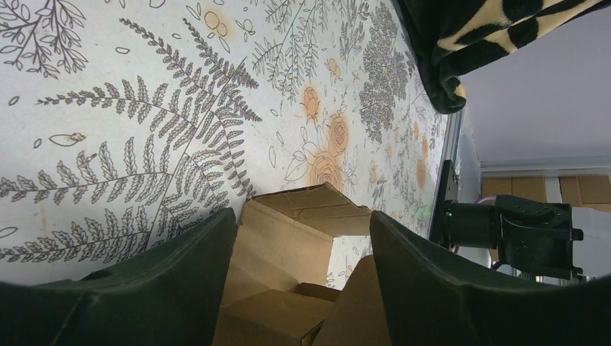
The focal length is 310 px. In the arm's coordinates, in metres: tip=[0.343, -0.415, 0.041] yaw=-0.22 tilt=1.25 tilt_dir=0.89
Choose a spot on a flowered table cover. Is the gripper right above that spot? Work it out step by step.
Flowered table cover: at (187, 104)
Going straight down, the gripper lands at: (257, 215)
Offset right in the picture ≈ -0.046 m
Offset up in the picture ≈ 0.048 m
Picture right, in the arm's axes = (cos(yaw), sin(yaw)) = (cos(-0.22), sin(-0.22)) = (0.976, -0.218)
Picture up, in the arm's axes = (-sin(yaw), cos(yaw)) = (0.218, 0.976)
Move = offset right × picture right + offset up × picture up = -0.046 × (0.976, -0.218) + 0.048 × (0.218, 0.976) = (-0.034, 0.057) m
Target = tip + move = (0.343, -0.415) + (-0.034, 0.057) = (0.309, -0.358) m
Distance to move = √((-0.034)² + 0.057²) = 0.066 m
Lined up (within 0.02 m)? 0.066 ≥ 0.02, so no
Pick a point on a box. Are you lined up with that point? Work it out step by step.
Box: at (279, 304)
Going straight down, the gripper lands at: (257, 215)
Offset right in the picture ≈ -0.001 m
Offset up in the picture ≈ -0.043 m
Picture right, in the arm's axes = (cos(yaw), sin(yaw)) = (cos(-0.22), sin(-0.22)) = (0.976, -0.218)
Picture up, in the arm's axes = (-sin(yaw), cos(yaw)) = (0.218, 0.976)
Move = offset right × picture right + offset up × picture up = -0.001 × (0.976, -0.218) + (-0.043) × (0.218, 0.976) = (-0.010, -0.042) m
Target = tip + move = (0.343, -0.415) + (-0.010, -0.042) = (0.333, -0.457) m
Distance to move = √((-0.010)² + (-0.042)²) = 0.043 m
Lined up (within 0.02 m)? 0.043 ≥ 0.02, so no
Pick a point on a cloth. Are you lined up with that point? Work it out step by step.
Cloth: at (467, 32)
Going straight down, the gripper lands at: (257, 215)
Offset right in the picture ≈ 0.236 m
Offset up in the picture ≈ 0.202 m
Picture right, in the arm's axes = (cos(yaw), sin(yaw)) = (cos(-0.22), sin(-0.22)) = (0.976, -0.218)
Picture up, in the arm's axes = (-sin(yaw), cos(yaw)) = (0.218, 0.976)
Move = offset right × picture right + offset up × picture up = 0.236 × (0.976, -0.218) + 0.202 × (0.218, 0.976) = (0.274, 0.146) m
Target = tip + move = (0.343, -0.415) + (0.274, 0.146) = (0.617, -0.269) m
Distance to move = √(0.274² + 0.146²) = 0.310 m
Lined up (within 0.02 m)? 0.310 ≥ 0.02, so no
